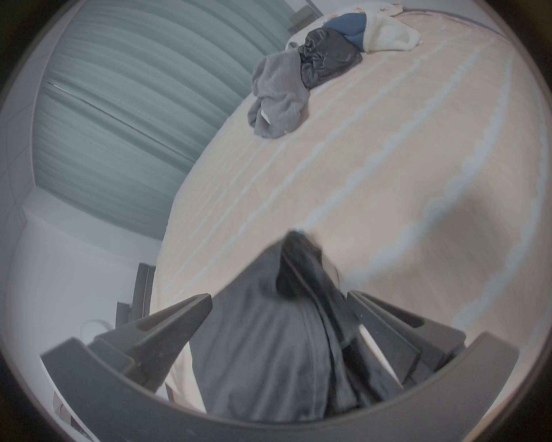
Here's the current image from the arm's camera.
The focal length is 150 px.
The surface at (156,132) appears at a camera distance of 101.4 cm.
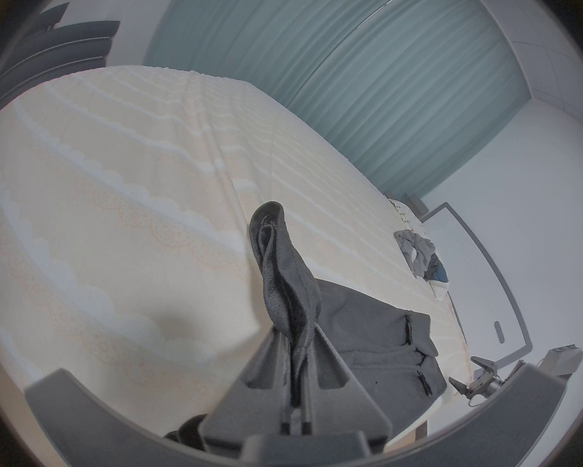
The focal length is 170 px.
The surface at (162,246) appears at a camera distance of 11.5 cm.
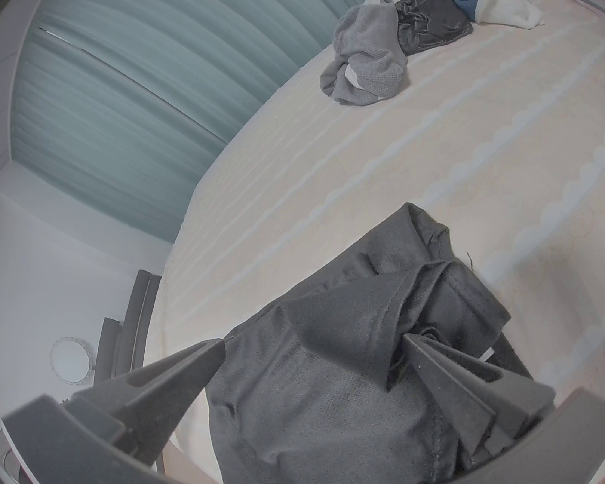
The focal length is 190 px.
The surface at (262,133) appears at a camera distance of 60.8 cm.
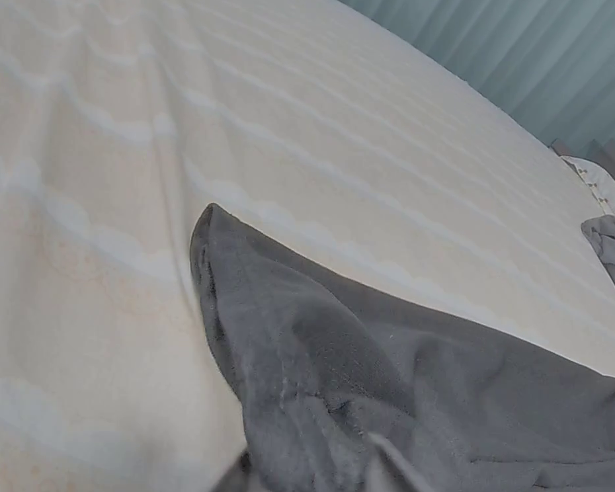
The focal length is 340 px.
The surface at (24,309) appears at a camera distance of 9.9 cm.
